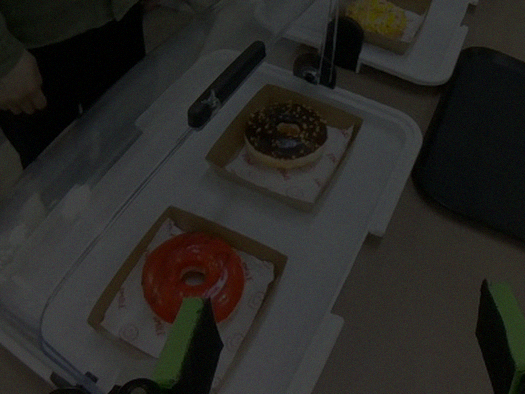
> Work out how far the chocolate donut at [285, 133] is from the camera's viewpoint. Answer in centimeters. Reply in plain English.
Looking through the camera, the chocolate donut at [285, 133] is about 53.5 cm away.
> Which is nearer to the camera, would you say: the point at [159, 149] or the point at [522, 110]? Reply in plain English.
Of the point at [159, 149] and the point at [522, 110], nearest the camera position is the point at [159, 149].
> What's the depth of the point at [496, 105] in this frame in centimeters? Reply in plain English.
Along the camera's viewing axis, the point at [496, 105] is 61.6 cm out.
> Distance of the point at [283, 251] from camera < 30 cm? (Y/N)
N
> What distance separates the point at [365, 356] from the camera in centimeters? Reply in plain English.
Looking through the camera, the point at [365, 356] is about 41.7 cm away.
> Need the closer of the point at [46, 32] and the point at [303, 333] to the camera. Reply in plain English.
Depth-wise, of the point at [46, 32] and the point at [303, 333], the nearer is the point at [303, 333].
